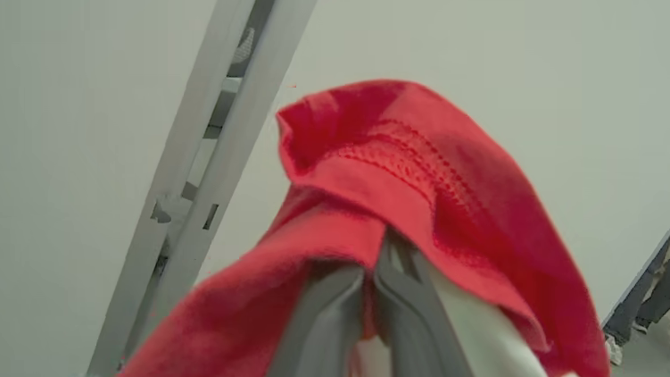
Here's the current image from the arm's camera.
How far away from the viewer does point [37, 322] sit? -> From where the picture was taken, point [37, 322] is about 50.9 centimetres away.
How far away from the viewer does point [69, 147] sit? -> From where the picture was taken, point [69, 147] is about 44.0 centimetres away.
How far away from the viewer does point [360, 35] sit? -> From where the picture was taken, point [360, 35] is about 49.2 centimetres away.
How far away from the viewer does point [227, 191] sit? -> From where the picture was taken, point [227, 191] is about 52.7 centimetres away.
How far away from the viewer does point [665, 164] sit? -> From where the picture was taken, point [665, 164] is about 84.6 centimetres away.
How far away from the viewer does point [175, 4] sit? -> From where the picture was taken, point [175, 4] is about 41.5 centimetres away.
